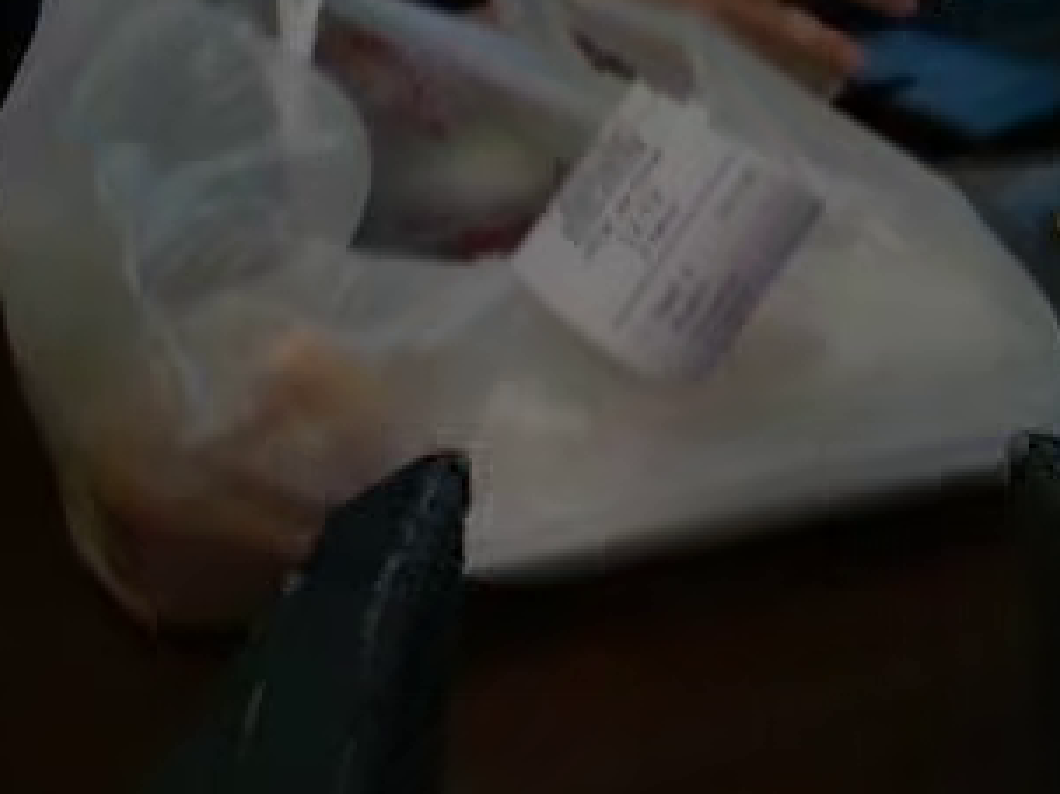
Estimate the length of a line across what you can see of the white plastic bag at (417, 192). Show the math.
True size ≈ 21.6 cm
Edge pixels: (3, 288), (814, 101)
Apparent size = sqrt((814 - 3)^2 + (288 - 101)^2) = 832 px
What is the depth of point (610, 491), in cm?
33.3
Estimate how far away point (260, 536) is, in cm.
32.4
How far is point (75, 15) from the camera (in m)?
0.380
